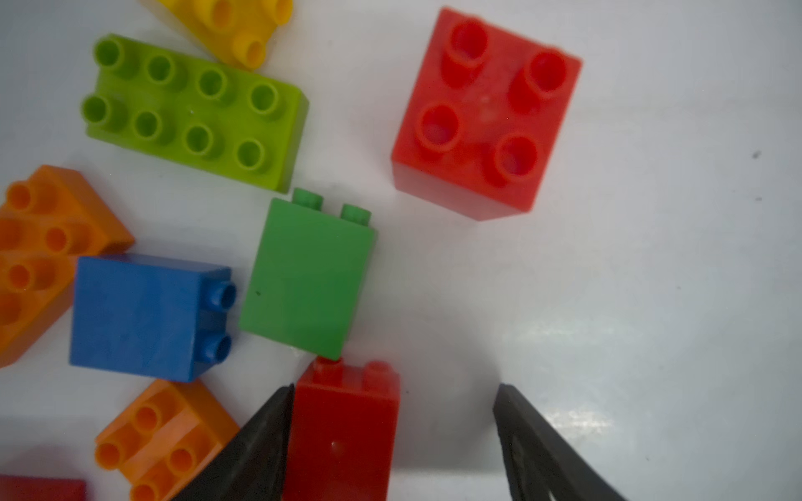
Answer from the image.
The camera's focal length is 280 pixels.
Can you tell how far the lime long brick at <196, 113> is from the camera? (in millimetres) 87 millimetres
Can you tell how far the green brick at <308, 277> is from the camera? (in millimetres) 82 millimetres
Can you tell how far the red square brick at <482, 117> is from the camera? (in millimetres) 58 millimetres
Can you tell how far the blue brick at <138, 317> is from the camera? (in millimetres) 82 millimetres
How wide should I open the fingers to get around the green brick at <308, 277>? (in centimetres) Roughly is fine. 3 centimetres
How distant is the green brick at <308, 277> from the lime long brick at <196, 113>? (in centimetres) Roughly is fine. 6 centimetres
